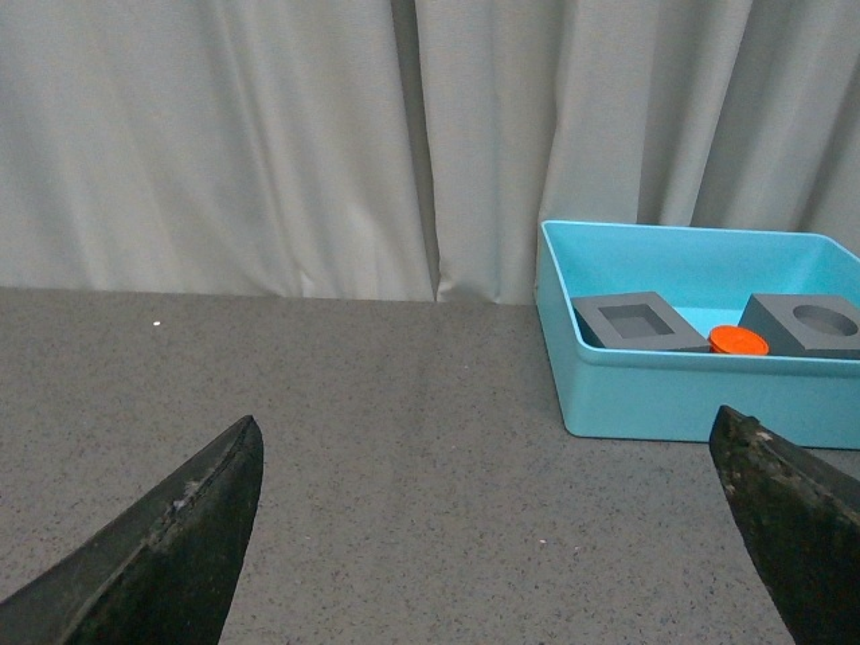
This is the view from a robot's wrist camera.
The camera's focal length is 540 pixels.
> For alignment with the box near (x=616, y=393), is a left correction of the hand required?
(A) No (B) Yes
A
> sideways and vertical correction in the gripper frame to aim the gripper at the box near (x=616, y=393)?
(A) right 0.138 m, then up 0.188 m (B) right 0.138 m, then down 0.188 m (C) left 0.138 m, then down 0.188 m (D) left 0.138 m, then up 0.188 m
B
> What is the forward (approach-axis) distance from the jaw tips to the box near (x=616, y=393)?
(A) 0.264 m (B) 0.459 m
A
